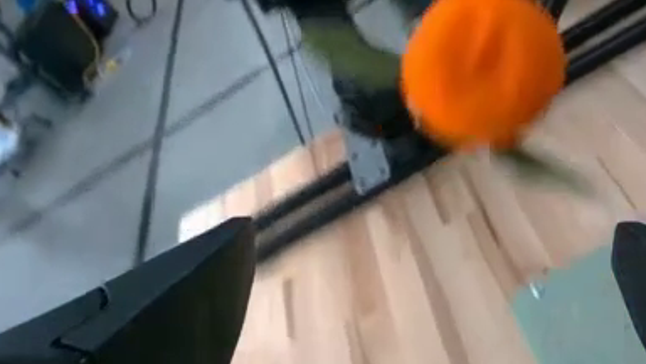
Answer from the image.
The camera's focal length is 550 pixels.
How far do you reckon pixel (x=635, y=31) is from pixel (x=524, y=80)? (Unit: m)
0.576 m
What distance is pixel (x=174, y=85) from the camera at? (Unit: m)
3.558 m
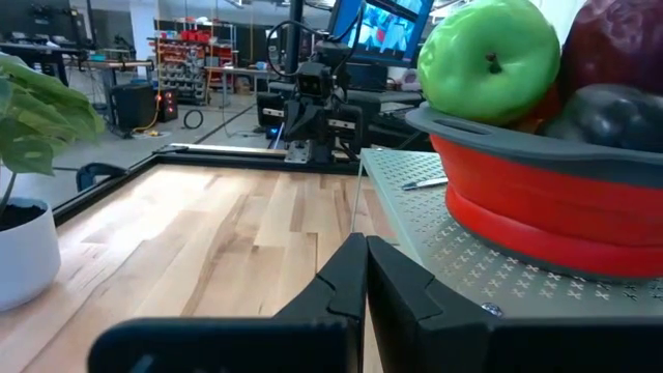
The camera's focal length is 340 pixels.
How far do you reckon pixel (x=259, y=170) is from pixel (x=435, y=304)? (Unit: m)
0.462 m
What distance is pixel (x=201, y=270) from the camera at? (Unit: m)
0.310 m
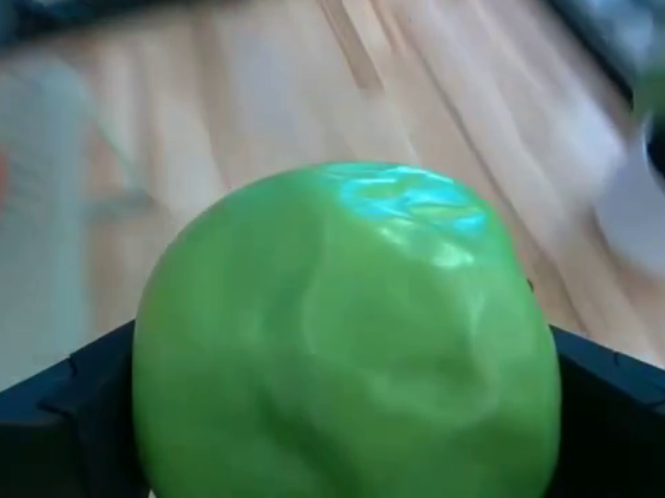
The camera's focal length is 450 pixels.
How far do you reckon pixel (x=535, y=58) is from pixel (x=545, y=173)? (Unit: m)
0.134 m
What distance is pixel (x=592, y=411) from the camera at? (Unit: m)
0.074 m
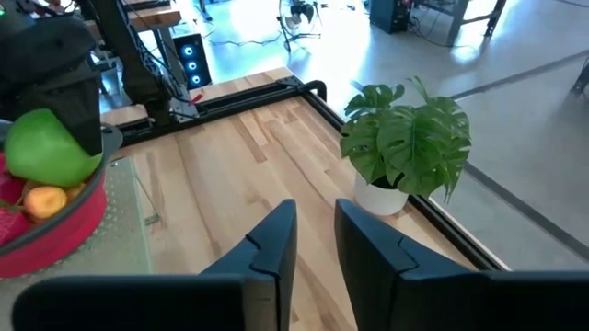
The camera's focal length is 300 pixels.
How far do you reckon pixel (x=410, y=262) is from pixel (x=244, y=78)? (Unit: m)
0.899 m
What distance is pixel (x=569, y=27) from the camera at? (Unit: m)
3.274 m
